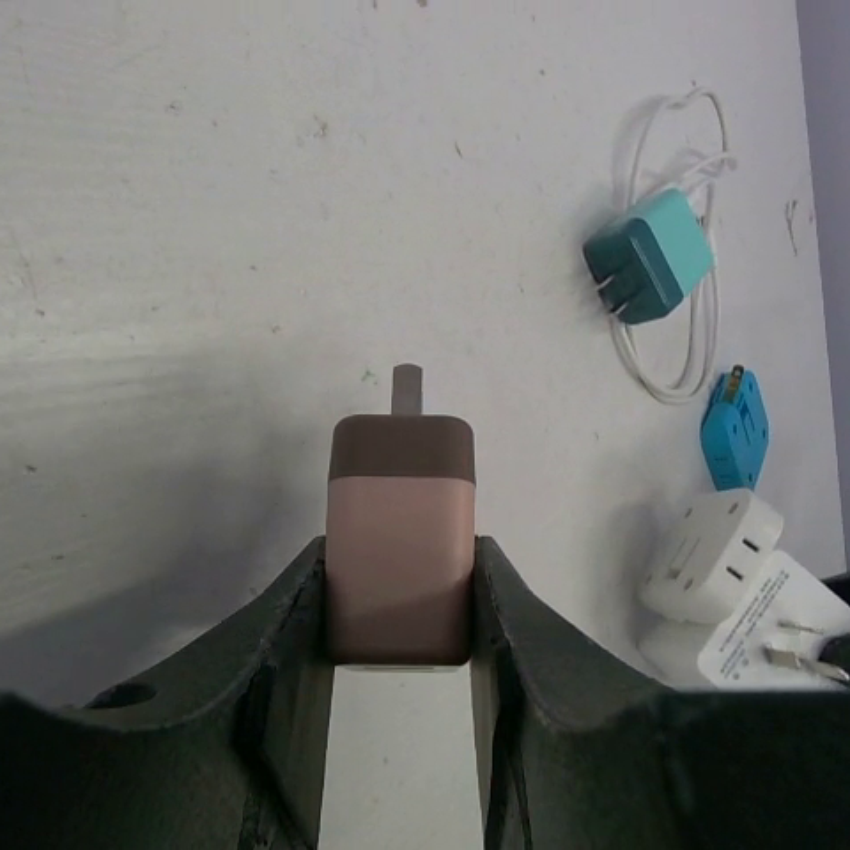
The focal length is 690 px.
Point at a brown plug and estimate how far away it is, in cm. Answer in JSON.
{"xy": [401, 479], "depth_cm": 12.2}
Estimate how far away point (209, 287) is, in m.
0.156
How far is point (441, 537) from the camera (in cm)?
12.0
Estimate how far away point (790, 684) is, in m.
0.259
